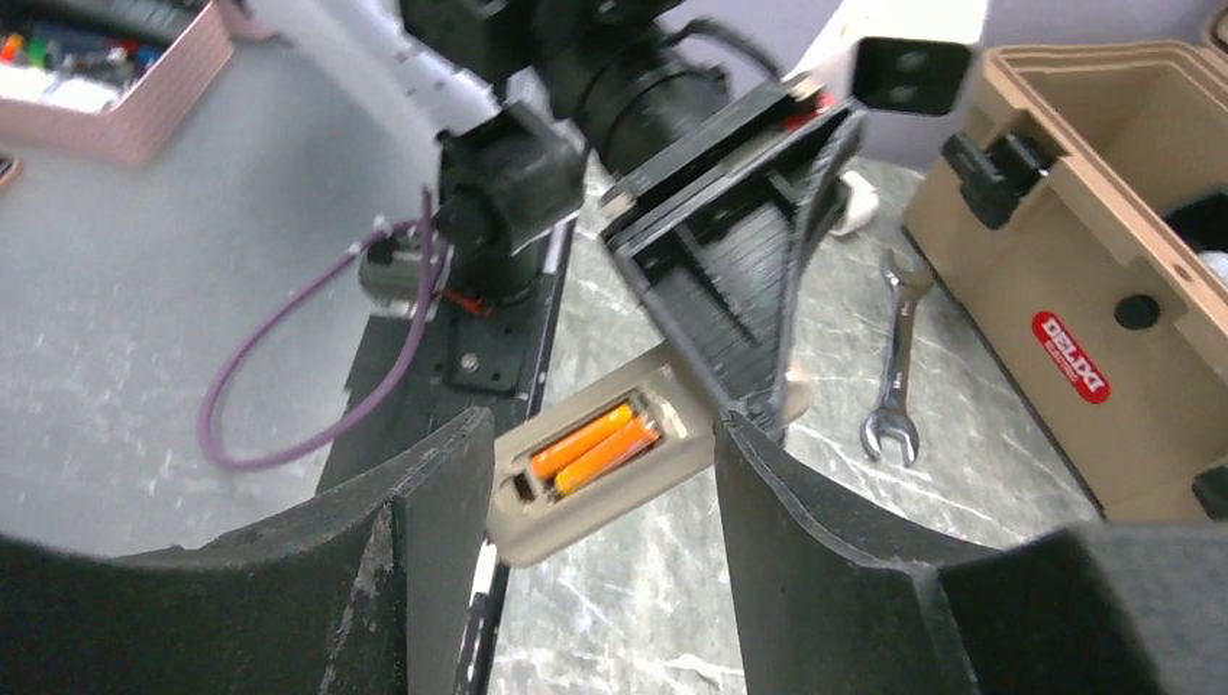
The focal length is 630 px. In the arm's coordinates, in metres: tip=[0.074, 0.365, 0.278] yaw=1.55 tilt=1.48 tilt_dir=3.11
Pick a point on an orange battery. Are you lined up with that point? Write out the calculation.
Orange battery: at (556, 456)
Going straight down, the gripper lands at: (566, 548)
Gap right in the image ≈ -0.007 m
Gap up in the image ≈ 0.027 m
Image right, in the arm's axes = (cos(yaw), sin(yaw)) = (cos(1.55), sin(1.55)) = (0.021, 1.000)
Image up, in the arm's axes = (-sin(yaw), cos(yaw)) = (-1.000, 0.021)
Move = gap right × image right + gap up × image up = -0.007 × (0.021, 1.000) + 0.027 × (-1.000, 0.021) = (-0.027, -0.006) m
Goal = tip + move = (0.074, 0.365) + (-0.027, -0.006) = (0.047, 0.359) m
Length of the move = √((-0.027)² + (-0.006)²) = 0.028 m
Lined up (within 0.02 m)? 0.028 ≥ 0.02, so no
